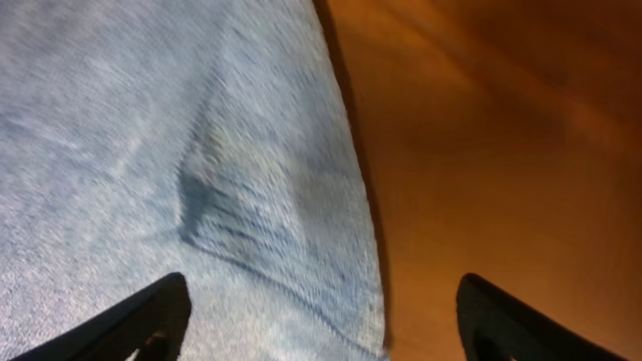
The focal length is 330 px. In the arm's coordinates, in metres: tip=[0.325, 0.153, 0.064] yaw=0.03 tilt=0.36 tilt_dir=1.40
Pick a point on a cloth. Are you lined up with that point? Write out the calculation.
Cloth: pixel (179, 168)
Spot straight below the gripper: (307, 234)
Offset right in the image ≈ -0.065 m
Offset up in the image ≈ 0.035 m
Image right, in the arm's axes = (cos(yaw), sin(yaw)) = (cos(0.03), sin(0.03)) = (1.000, 0.030)
Image up, in the arm's axes = (-sin(yaw), cos(yaw)) = (-0.030, 1.000)
Move = offset right × image right + offset up × image up = -0.065 × (1.000, 0.030) + 0.035 × (-0.030, 1.000) = (-0.066, 0.033) m
New position = tip + move = (0.325, 0.153) + (-0.066, 0.033) = (0.259, 0.186) m
Length of the move = √((-0.066)² + 0.033²) = 0.074 m
Lined up (within 0.02 m)? 0.074 ≥ 0.02, so no
